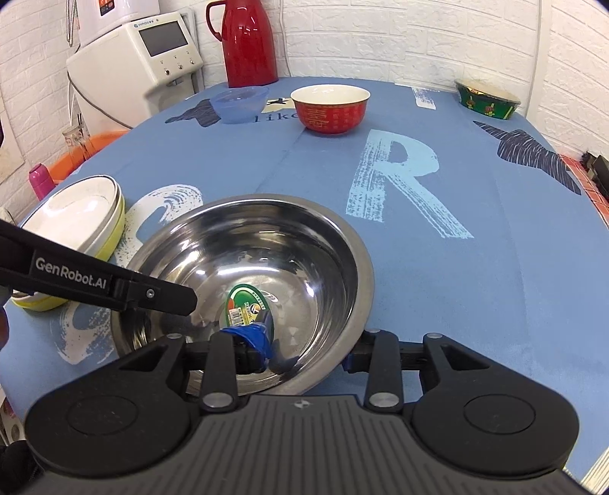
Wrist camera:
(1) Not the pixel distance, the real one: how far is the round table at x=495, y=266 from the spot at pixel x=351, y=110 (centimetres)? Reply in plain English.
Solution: Straight-line distance, the round table at x=495, y=266 to the spot at pixel x=351, y=110: 24.4 cm.
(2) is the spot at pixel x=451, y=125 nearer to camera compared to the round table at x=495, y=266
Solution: nope
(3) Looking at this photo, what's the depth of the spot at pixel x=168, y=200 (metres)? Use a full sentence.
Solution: In camera coordinates, the spot at pixel x=168, y=200 has a depth of 0.281 m.
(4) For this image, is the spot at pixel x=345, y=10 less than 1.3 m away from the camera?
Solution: yep
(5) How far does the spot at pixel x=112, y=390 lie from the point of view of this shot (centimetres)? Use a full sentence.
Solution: The spot at pixel x=112, y=390 appears at a camera distance of 5.0 cm.
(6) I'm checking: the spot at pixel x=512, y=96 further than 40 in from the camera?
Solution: nope
